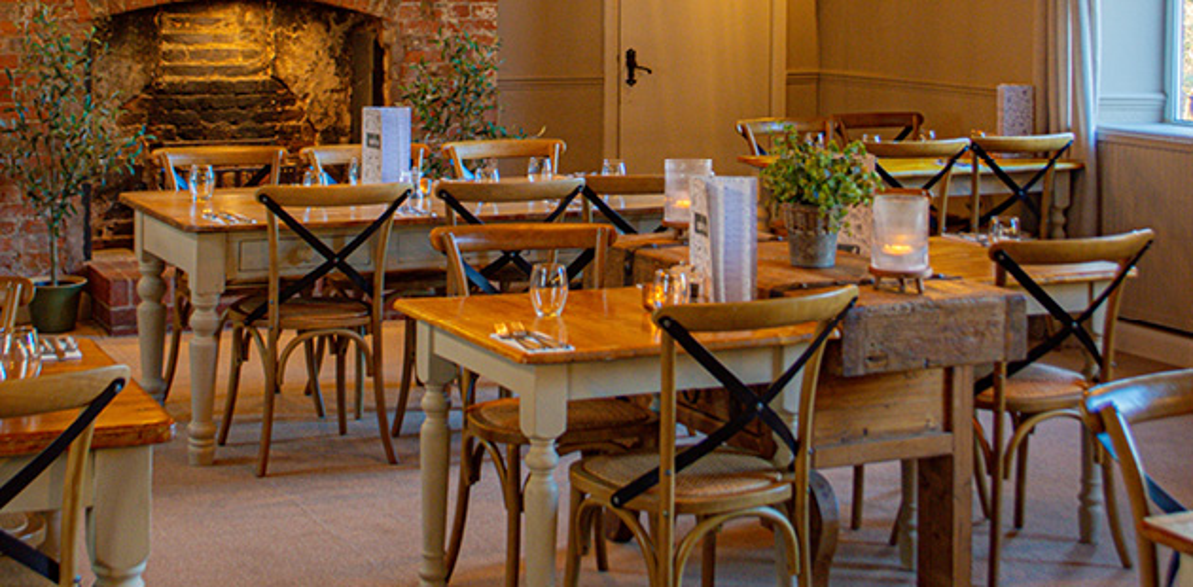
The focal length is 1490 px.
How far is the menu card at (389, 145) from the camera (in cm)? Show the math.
Edge pixels: (386, 106), (386, 182)
Real span ≈ 28.7 cm
Span in pixels = 182 - 106 = 76 px
Distance = focal length · real span / span in pixels = 1490 · 28.7 / 76 = 562.7 cm
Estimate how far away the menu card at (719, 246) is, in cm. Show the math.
Edge pixels: (723, 175), (723, 302)
Real span ≈ 28.3 cm
Span in pixels = 302 - 175 = 127 px
Distance = focal length · real span / span in pixels = 1490 · 28.3 / 127 = 332.0 cm
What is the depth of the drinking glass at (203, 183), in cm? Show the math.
Edge pixels: (201, 165), (201, 201)
Real span ≈ 12.9 cm
Span in pixels = 201 - 165 = 36 px
Distance = focal length · real span / span in pixels = 1490 · 12.9 / 36 = 533.9 cm
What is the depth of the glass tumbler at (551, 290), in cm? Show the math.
Edge pixels: (548, 262), (548, 318)
Real span ≈ 12.4 cm
Span in pixels = 318 - 262 = 56 px
Distance = focal length · real span / span in pixels = 1490 · 12.4 / 56 = 329.9 cm
